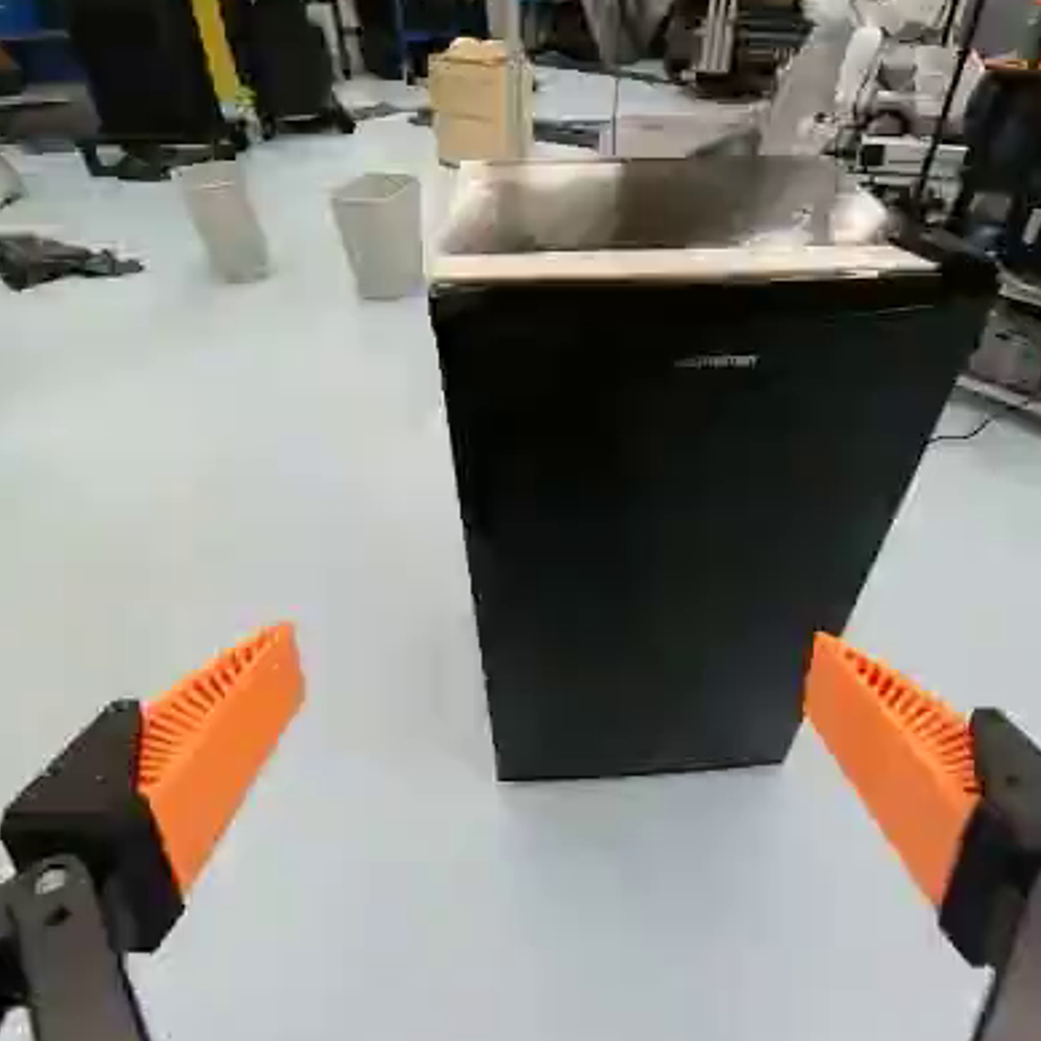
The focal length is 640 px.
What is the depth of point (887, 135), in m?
2.28
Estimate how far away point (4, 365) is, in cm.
203.8
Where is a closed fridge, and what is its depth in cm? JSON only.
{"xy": [694, 448], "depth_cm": 59.7}
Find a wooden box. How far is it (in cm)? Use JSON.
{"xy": [475, 100], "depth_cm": 324.4}
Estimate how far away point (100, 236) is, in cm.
302.9
